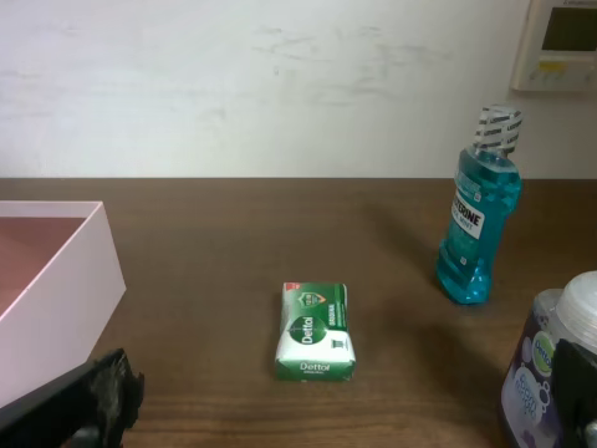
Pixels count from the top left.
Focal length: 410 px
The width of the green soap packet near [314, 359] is 50 millimetres.
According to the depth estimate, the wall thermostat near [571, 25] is 546 millimetres from the camera.
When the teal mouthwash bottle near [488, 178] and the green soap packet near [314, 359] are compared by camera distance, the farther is the teal mouthwash bottle.
